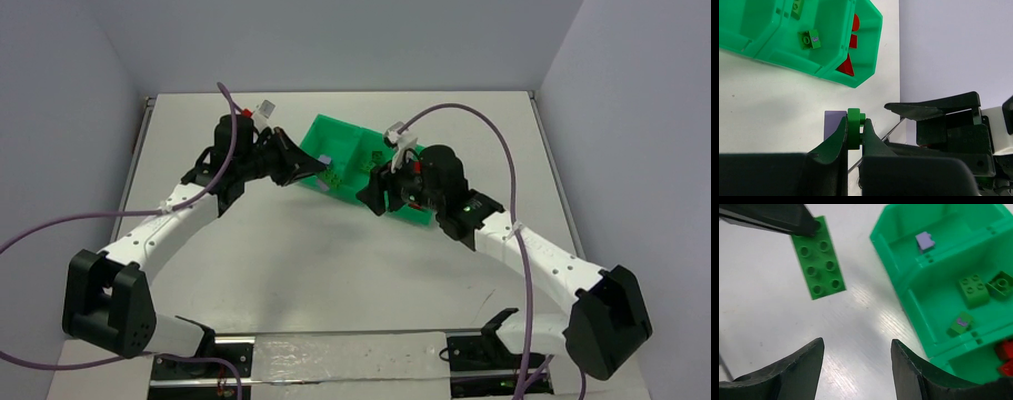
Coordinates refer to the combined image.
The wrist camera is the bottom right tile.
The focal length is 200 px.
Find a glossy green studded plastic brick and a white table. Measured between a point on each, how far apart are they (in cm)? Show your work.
Glossy green studded plastic brick: at (819, 258), depth ≈ 16.1 cm
White table: at (864, 306), depth ≈ 35.7 cm
Gap across the image ≈ 4.7 cm
Depth gap = 35.7 − 16.1 = 19.6 cm
Distance = √(gap across the image² + depth gap²) = √(4.7² + 19.6²) = 20.2 cm
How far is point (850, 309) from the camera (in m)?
0.363
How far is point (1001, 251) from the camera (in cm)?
28.9
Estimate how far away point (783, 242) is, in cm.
45.4
